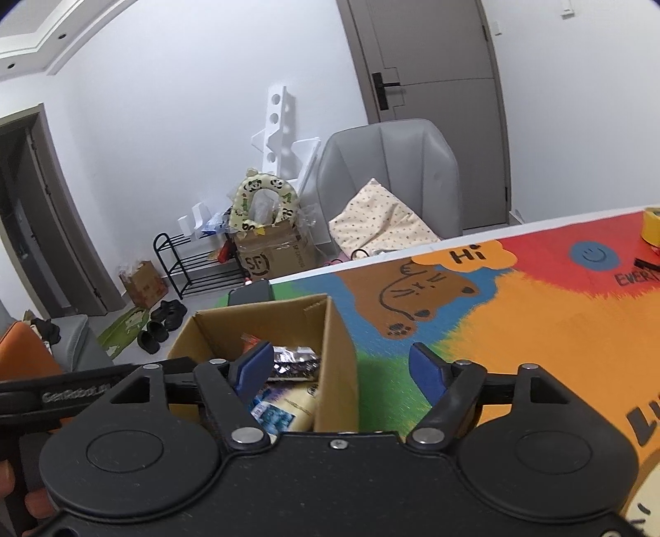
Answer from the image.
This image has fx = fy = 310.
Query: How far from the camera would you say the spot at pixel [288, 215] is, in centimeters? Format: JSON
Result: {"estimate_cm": 167.7}
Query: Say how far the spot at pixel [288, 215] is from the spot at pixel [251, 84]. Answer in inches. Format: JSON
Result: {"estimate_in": 34.7}
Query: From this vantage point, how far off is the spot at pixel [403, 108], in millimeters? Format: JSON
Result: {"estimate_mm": 1648}
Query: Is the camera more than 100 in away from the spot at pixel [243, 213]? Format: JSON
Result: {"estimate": false}
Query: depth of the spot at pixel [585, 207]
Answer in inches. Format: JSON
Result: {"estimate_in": 40.2}
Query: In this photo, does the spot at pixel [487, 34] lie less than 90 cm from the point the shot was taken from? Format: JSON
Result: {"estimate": false}
